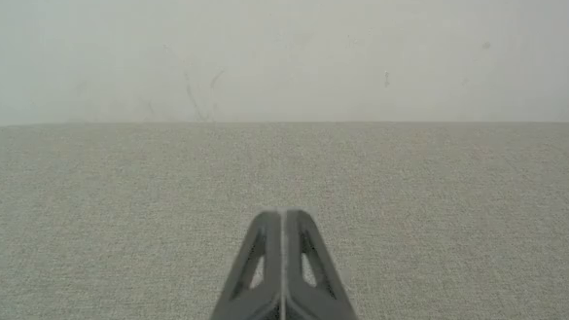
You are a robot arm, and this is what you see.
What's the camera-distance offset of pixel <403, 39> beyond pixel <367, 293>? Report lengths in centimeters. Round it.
about 35 cm
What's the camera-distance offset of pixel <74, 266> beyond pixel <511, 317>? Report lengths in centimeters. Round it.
about 4 cm
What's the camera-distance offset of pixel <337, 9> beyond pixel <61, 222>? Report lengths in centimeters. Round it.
about 26 cm
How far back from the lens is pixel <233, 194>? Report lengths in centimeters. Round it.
about 37 cm
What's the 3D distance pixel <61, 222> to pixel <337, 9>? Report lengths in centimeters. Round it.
about 42 cm
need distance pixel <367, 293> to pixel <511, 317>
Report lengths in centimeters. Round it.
about 8 cm
